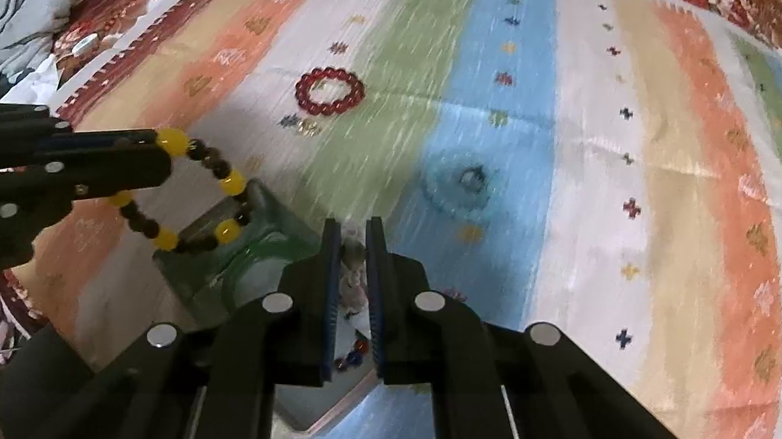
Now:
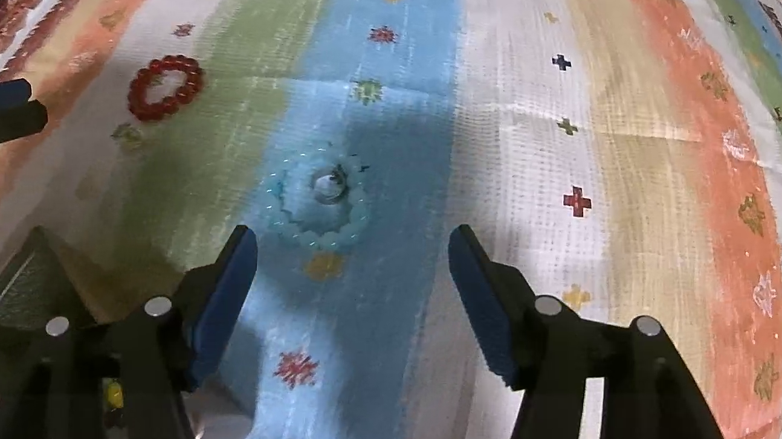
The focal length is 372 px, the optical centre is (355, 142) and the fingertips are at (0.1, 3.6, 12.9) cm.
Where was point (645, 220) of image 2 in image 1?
[676, 228]
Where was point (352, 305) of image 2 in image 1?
[489, 261]
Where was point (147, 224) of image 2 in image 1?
[327, 196]
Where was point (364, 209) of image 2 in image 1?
[496, 198]
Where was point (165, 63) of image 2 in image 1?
[327, 72]
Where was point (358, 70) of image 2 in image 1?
[490, 103]
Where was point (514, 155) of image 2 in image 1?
[592, 174]
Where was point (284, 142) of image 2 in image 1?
[438, 146]
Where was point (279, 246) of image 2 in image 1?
[439, 217]
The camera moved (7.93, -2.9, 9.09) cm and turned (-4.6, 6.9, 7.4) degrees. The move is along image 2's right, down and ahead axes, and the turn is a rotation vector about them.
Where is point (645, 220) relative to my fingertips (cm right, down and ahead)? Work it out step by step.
Match in image 1: (676, 228)
Lens distortion: noticeable, but triangulation still works here
Corrected for the turn = (676, 228) rotated by (4.6, -6.9, -7.4) degrees = (608, 156)
Disparity in y = 156 - 220 = -64 px
Pixels from centre = 156 - 142 = 14 px
Depth = (focal length * move down - pixels from centre * move ahead) / disparity = (372 * (-2.9) - 14 * 9.09) / (-64) = (-1078.8 - 127.26) / (-64) = -1206.06 / (-64) = 18.8 cm
Right of the camera: about 19.4 cm
Down from the camera: about 5.3 cm
From the fingertips = (right, down, depth) - fingertips = (19.4, 5.3, 18.8) - (0.1, 3.6, 12.9) = (19.3, 1.7, 5.9) cm
Would the fingertips close on that exact spot? no
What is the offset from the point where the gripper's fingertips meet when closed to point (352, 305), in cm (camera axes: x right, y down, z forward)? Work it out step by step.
Match in image 1: (489, 261)
Lens distortion: too large to triangulate
Depth by eye: about 17.9 cm
Right of the camera: about -0.1 cm
Down from the camera: about 8.5 cm
From the fingertips = (right, down, depth) - fingertips = (-0.1, 8.5, 17.9) - (0.1, 3.6, 12.9) = (-0.2, 4.9, 5.0) cm
Would the fingertips close on that exact spot? no
